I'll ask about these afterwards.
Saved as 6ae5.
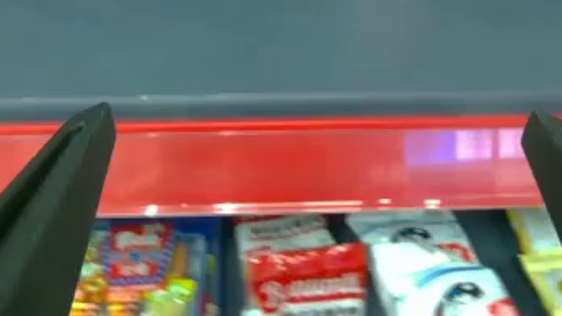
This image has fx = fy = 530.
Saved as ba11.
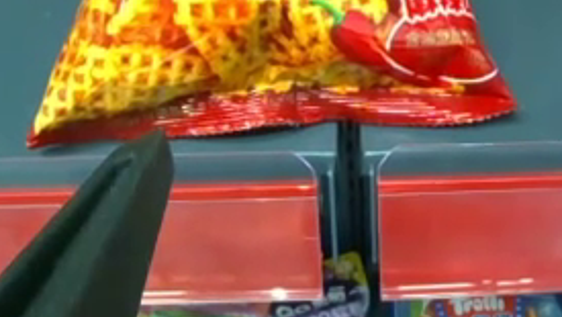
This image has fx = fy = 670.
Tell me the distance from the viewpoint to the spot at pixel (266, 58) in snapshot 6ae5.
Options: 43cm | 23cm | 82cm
23cm

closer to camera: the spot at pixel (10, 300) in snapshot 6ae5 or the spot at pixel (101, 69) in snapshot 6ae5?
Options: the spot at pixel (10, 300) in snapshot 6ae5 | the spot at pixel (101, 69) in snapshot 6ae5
the spot at pixel (10, 300) in snapshot 6ae5

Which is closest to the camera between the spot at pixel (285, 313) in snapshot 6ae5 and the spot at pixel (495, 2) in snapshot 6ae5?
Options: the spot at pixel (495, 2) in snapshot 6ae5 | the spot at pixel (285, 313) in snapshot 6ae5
the spot at pixel (495, 2) in snapshot 6ae5

